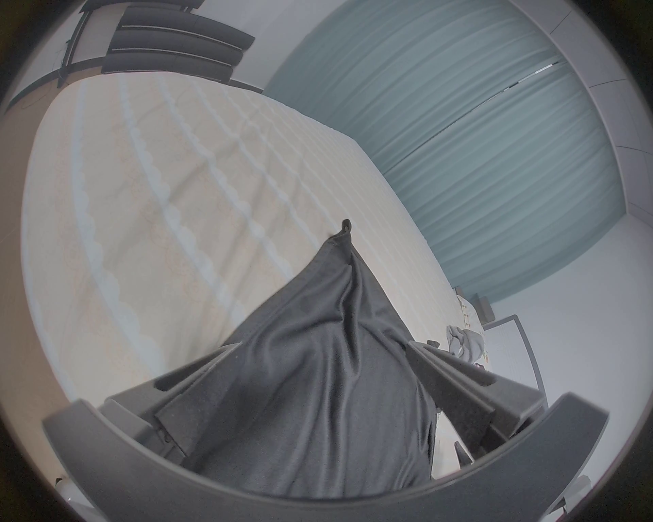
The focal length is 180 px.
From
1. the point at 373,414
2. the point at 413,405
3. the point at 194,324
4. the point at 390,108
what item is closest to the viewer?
the point at 194,324

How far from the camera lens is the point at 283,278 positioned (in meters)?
0.187

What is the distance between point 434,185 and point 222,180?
1.557 m

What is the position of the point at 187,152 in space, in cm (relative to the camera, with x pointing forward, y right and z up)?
(15.8, -16.9, 13.2)

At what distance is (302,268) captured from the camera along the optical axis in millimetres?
214

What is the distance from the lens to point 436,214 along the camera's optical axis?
52.48 inches

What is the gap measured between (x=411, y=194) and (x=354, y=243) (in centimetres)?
133.2

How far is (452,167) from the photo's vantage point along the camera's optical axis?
1.110m

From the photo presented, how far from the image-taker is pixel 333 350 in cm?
18.1

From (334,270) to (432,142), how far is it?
151.4 centimetres

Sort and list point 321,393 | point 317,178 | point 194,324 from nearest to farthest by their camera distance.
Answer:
point 194,324
point 321,393
point 317,178

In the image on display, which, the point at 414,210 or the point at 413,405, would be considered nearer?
the point at 413,405

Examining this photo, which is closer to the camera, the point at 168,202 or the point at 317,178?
the point at 168,202

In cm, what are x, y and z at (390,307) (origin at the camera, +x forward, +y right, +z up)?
(31.9, 12.4, -8.9)

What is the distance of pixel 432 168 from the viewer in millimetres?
1188

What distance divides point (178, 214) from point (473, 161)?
1.724 m

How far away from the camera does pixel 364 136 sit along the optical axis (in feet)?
4.284

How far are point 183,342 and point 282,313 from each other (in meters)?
0.089

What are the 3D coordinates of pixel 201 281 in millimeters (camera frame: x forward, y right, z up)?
(127, -103, -17)

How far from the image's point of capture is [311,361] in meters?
0.156

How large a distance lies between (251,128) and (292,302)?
0.333 m

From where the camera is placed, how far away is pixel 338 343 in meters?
0.191

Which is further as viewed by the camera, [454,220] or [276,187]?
[454,220]
